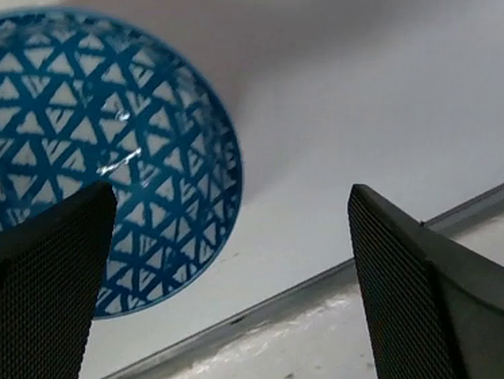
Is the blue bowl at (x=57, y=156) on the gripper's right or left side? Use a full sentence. To reach the blue bowl at (x=57, y=156), the hand has to go left.
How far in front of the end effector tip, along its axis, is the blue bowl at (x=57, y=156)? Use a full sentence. Looking down the gripper's axis, the fingertips are behind the blue bowl at (x=57, y=156) by 0.049 m.
